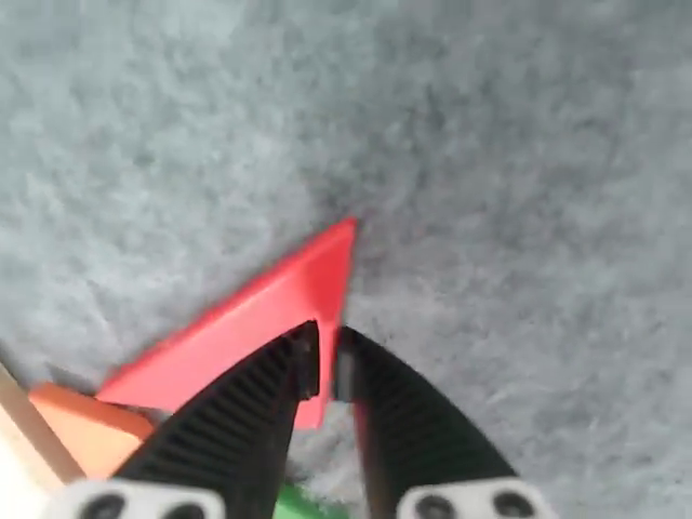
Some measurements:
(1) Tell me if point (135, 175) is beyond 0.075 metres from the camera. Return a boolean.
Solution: True
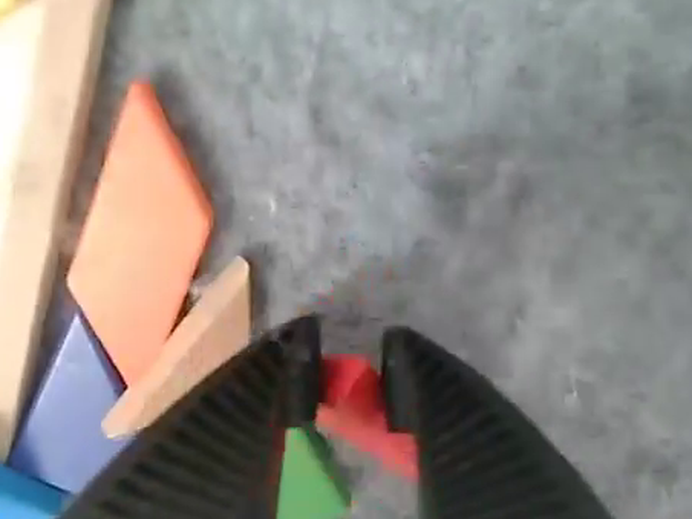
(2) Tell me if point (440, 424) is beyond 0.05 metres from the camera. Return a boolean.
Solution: True
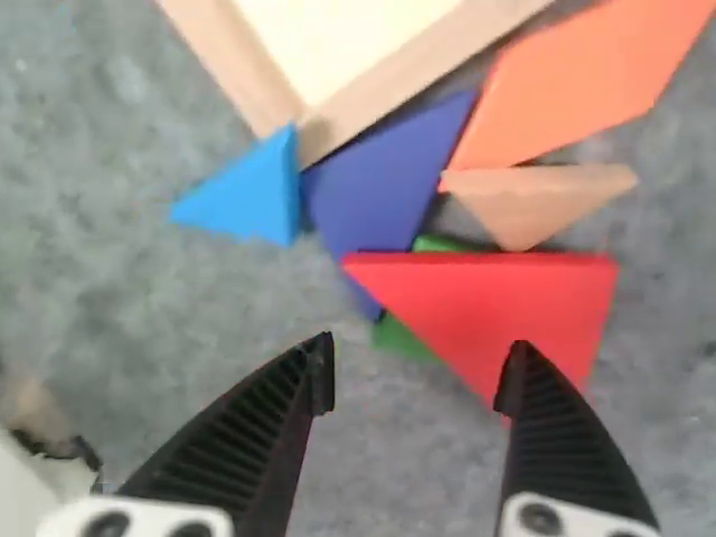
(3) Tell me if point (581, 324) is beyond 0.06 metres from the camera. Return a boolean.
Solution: True
